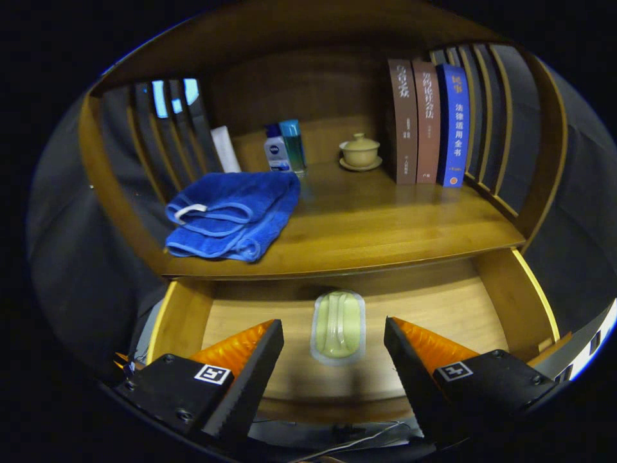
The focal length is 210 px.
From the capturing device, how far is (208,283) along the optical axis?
1.132ft

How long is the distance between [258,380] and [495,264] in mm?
339

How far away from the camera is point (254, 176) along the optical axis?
1.062 feet

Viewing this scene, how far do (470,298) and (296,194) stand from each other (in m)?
0.348

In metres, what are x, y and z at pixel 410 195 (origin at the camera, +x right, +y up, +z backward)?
(0.157, 0.066, -0.297)

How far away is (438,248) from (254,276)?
21.1 centimetres

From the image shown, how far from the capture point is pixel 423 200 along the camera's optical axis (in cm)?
28.2

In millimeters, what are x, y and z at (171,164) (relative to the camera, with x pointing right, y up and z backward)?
(-243, 135, -291)

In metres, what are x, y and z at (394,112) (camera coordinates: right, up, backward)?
(0.121, 0.208, -0.247)

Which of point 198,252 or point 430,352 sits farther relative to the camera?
point 198,252

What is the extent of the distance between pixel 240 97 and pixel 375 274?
0.521 metres

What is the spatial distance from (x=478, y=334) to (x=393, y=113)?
0.408 metres

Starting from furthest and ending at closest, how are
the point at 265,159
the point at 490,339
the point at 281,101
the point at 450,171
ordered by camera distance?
the point at 265,159
the point at 281,101
the point at 450,171
the point at 490,339

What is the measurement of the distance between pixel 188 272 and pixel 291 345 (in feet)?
0.613

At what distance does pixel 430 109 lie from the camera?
0.225 m

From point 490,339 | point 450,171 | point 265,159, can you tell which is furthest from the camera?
point 265,159

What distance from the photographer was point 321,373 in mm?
222

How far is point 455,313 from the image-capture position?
0.763ft

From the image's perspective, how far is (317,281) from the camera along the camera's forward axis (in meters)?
0.340

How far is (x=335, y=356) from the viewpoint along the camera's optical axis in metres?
0.216

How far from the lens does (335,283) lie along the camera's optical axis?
33.0 centimetres

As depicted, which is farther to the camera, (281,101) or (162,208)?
(281,101)

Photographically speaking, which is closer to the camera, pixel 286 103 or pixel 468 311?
pixel 468 311
